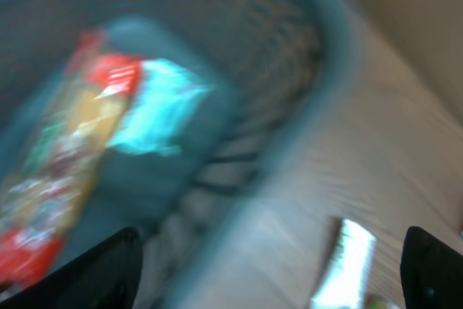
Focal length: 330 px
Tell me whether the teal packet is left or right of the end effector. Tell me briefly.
To reach the teal packet, the hand has to go left.
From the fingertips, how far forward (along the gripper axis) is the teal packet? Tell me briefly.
The approach-axis offset between the TCP and the teal packet is 14.1 inches.
